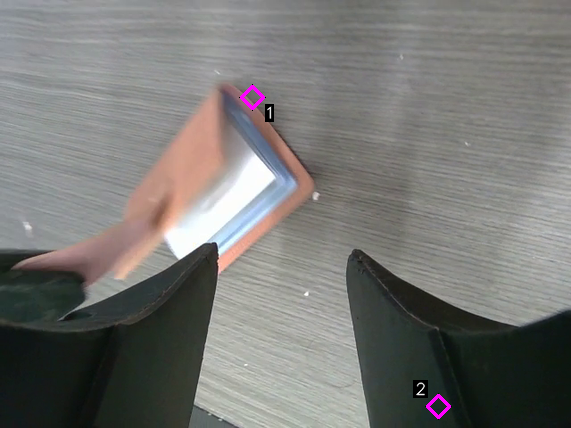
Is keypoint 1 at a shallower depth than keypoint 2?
No.
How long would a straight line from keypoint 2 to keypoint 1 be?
18.1 centimetres.
